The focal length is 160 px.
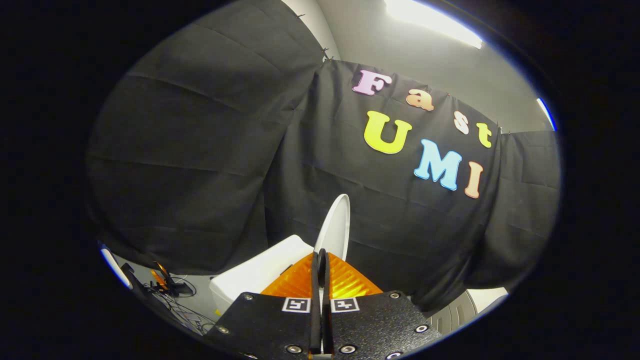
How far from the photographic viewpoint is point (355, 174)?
1.030m

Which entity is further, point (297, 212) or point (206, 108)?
point (297, 212)

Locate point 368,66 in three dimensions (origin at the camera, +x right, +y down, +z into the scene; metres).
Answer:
(0.429, -1.358, 1.147)

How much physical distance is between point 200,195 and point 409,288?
154.6cm

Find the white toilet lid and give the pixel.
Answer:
[336,227]

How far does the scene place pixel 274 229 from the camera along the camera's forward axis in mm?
1074

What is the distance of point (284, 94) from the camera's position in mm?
906

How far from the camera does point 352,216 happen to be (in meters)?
1.007

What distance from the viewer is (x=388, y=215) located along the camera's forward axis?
3.197 ft

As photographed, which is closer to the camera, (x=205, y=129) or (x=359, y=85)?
(x=205, y=129)

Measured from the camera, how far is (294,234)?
1.048 meters

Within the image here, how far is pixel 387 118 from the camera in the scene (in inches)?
41.05

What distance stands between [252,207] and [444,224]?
1299 mm

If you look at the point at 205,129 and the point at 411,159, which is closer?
the point at 205,129

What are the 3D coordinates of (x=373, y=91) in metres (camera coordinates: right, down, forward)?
(0.408, -0.906, 1.104)

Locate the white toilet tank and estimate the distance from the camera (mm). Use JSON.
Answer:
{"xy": [258, 273], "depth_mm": 275}

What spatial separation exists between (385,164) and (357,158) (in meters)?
0.191

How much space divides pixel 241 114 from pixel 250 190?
49.0 centimetres

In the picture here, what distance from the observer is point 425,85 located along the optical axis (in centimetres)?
103.9
